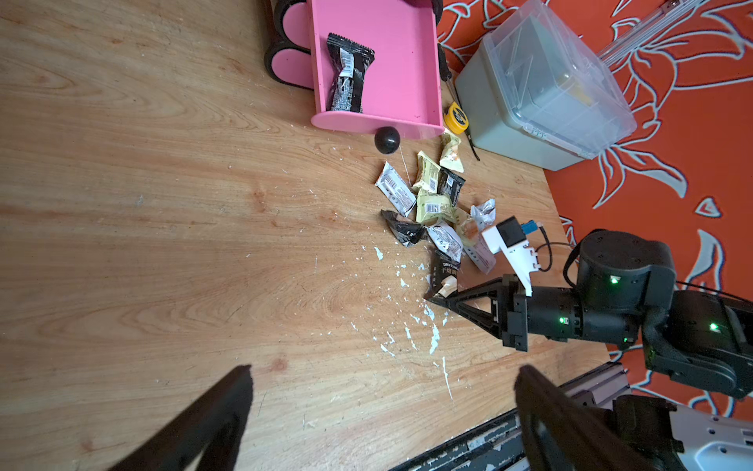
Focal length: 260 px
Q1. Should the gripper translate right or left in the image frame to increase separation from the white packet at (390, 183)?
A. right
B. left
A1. B

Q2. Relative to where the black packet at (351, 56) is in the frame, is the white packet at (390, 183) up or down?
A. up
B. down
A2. B

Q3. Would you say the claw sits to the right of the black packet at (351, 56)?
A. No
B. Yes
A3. B

